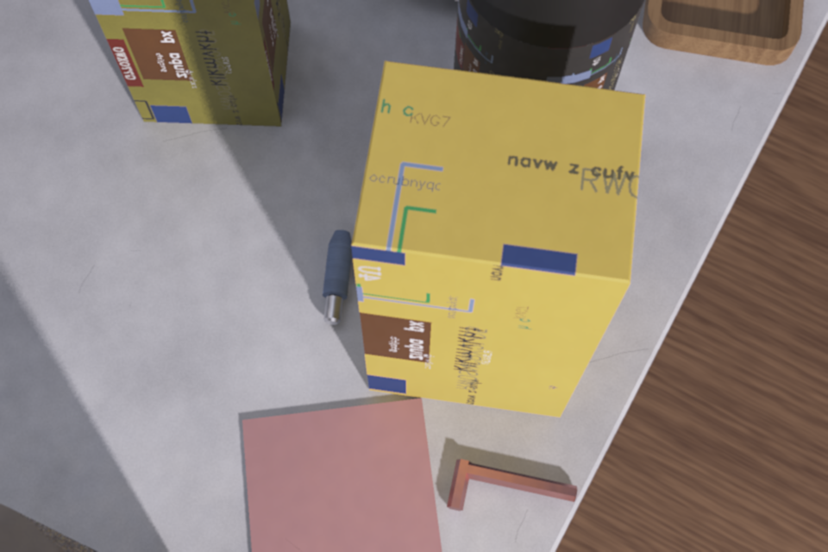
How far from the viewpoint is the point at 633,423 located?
4.624ft

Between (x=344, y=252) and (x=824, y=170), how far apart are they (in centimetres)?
116.3

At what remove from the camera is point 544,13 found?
41.5 centimetres

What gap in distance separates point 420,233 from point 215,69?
21.3 cm

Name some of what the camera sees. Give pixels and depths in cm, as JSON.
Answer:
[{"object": "box", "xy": [493, 234], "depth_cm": 37.1}]

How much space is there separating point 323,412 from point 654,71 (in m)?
0.26

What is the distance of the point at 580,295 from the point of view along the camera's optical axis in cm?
38.2

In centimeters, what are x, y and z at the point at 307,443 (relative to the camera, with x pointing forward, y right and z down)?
(52.8, -5.0, 7.9)

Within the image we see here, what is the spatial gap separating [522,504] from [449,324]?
131 mm

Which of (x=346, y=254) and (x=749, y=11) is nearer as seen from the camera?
(x=346, y=254)

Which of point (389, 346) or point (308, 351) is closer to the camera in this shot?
point (389, 346)

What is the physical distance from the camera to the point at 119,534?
1.687 feet

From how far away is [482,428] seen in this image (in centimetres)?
53.3

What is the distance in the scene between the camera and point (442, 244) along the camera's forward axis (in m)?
0.37

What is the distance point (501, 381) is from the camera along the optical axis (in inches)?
19.39

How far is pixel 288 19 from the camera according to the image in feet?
1.98

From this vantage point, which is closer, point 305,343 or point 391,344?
point 391,344

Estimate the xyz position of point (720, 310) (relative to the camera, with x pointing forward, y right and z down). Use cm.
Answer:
(146.4, 40.3, 4.6)
